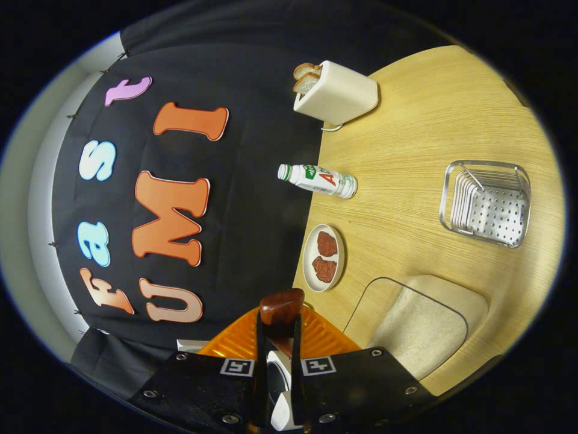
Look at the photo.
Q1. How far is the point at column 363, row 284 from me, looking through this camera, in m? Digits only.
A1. 0.39

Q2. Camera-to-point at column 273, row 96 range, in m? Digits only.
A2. 0.65

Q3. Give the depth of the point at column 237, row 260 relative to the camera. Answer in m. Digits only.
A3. 0.75

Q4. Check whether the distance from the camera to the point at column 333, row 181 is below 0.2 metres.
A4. No

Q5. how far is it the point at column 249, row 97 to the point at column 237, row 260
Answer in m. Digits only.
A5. 0.75

